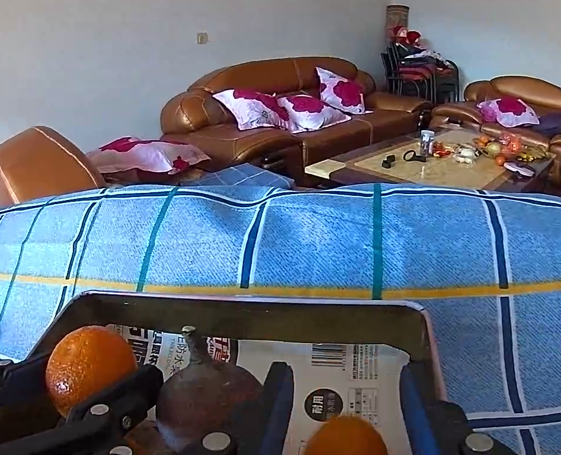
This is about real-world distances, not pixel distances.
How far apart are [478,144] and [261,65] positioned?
5.678 feet

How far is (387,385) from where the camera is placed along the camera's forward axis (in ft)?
0.550

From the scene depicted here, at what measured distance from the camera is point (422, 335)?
15.4 centimetres

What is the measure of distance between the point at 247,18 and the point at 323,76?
0.804 m

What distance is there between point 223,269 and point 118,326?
79 mm

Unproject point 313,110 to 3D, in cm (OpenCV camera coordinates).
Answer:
(19.6, -78.7, 236.0)

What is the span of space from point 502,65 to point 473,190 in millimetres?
3942

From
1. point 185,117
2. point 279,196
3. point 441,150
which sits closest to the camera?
point 279,196

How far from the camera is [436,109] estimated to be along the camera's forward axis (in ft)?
9.589

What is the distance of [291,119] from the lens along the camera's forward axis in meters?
2.284

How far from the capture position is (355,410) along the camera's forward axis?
0.521 ft

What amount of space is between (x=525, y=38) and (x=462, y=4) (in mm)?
787

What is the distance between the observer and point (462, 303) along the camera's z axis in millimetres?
186

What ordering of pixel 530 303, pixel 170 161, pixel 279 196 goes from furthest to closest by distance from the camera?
pixel 170 161 → pixel 279 196 → pixel 530 303

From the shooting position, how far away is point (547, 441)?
0.390ft

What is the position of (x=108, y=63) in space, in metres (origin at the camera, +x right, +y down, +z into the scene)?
(-1.146, -1.086, 2.013)

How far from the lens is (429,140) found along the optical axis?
1.502 metres

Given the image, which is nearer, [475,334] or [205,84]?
[475,334]

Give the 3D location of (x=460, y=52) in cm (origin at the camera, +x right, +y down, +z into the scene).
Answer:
(185.8, -201.0, 333.7)

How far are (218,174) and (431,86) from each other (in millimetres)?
2715

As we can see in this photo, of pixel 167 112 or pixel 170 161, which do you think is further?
pixel 167 112

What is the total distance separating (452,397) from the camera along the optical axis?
0.155 meters

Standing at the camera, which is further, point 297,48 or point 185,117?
point 297,48
